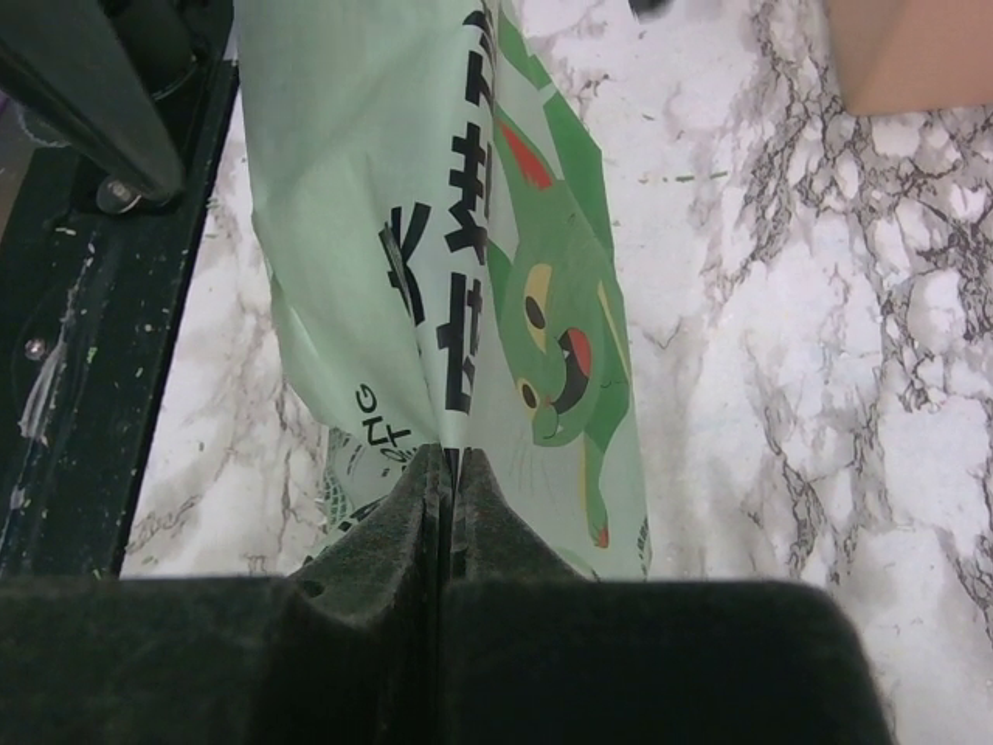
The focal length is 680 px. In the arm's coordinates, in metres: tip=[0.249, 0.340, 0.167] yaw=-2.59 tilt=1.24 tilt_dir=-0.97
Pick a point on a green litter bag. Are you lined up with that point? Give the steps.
Green litter bag: at (435, 216)
Where the gripper would land if lowered vertically: (458, 462)
Error right in the image ≈ 0.002 m
Error up in the image ≈ 0.038 m
Image right, in the arm's axes = (cos(yaw), sin(yaw)) = (cos(-2.59), sin(-2.59)) = (-0.852, -0.524)
Image up, in the arm's axes = (-sin(yaw), cos(yaw)) = (0.524, -0.852)
Move = error right * image right + error up * image up = 0.002 * (-0.852, -0.524) + 0.038 * (0.524, -0.852) = (0.018, -0.033) m
Target = tip + move = (0.249, 0.340) + (0.018, -0.033) = (0.267, 0.307) m
Length of the move = sqrt(0.018^2 + (-0.033)^2) = 0.038 m
Lined up (within 0.02 m)? 0.038 >= 0.02, so no
